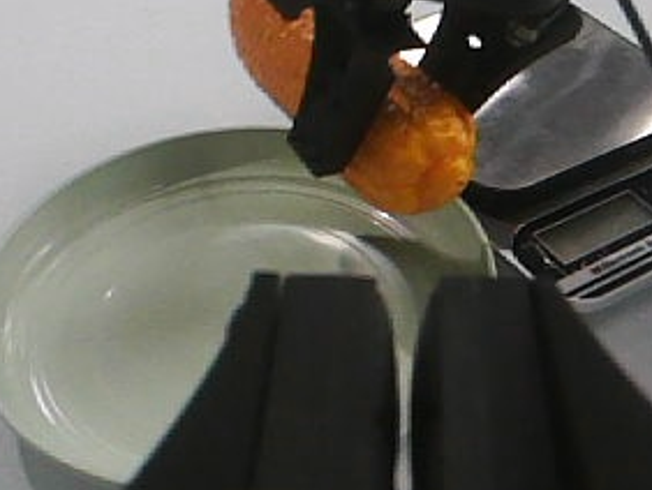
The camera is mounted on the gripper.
closer to viewer the spot at [276, 229] vs the spot at [361, 331]: The spot at [361, 331]
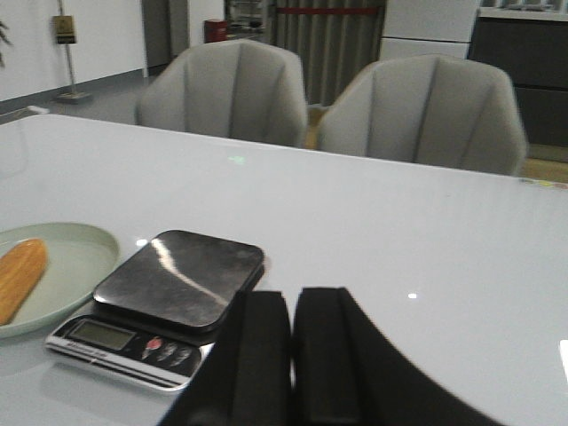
closer to viewer the spot at [374, 150] vs the spot at [204, 202]: The spot at [204, 202]
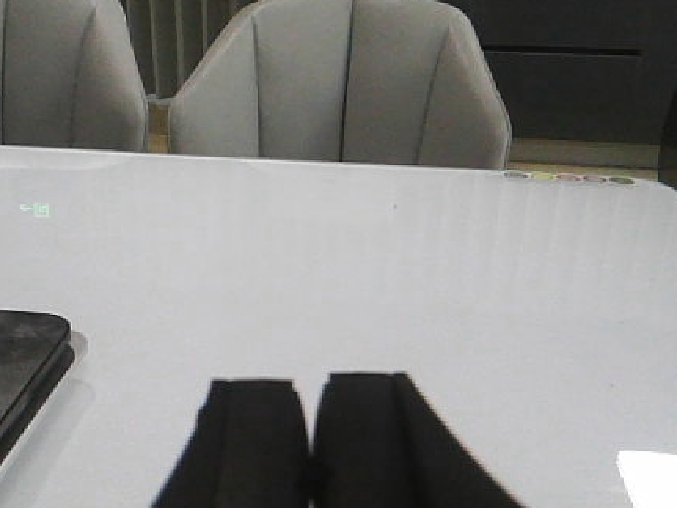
closer to viewer the spot at [182, 331] vs the spot at [68, 68]: The spot at [182, 331]
